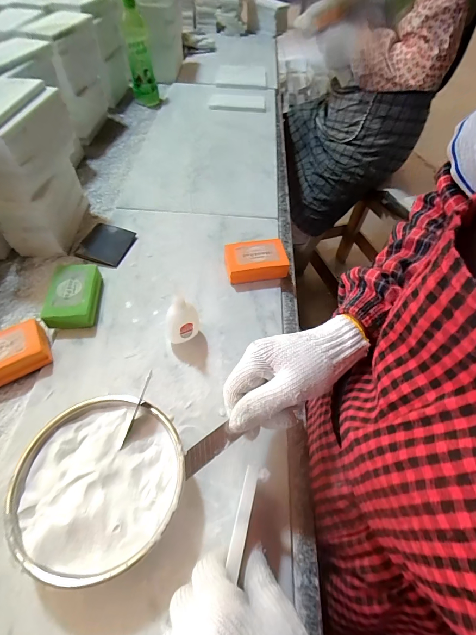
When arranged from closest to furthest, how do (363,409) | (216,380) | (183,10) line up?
1. (363,409)
2. (216,380)
3. (183,10)

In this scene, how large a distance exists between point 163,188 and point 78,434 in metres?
0.502

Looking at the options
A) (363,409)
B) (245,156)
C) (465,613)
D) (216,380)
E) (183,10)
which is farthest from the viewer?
(183,10)

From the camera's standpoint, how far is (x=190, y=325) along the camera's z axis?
1.345ft

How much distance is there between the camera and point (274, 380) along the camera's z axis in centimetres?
26.9

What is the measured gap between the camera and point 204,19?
143.5cm

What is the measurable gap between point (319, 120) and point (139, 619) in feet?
3.970

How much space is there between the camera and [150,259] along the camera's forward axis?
518 millimetres

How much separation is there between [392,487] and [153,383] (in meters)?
0.286

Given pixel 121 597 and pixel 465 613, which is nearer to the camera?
pixel 465 613

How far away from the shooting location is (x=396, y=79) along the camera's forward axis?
0.732 m

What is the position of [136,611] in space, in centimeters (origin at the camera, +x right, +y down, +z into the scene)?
(-8.5, 24.5, 26.3)

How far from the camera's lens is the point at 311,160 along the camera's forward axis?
1.043 metres

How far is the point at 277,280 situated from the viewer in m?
0.500

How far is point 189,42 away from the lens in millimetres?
1224

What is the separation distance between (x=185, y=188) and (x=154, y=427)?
493mm

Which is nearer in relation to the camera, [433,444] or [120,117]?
[433,444]

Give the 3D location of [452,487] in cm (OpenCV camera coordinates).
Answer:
(10.2, 8.0, 14.9)

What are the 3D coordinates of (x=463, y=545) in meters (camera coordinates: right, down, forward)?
(0.101, 0.102, 0.141)

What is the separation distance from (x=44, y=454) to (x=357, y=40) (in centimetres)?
105.7

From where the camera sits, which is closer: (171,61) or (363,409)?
(363,409)

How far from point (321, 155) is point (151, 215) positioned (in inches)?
26.43

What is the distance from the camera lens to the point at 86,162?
71.6cm
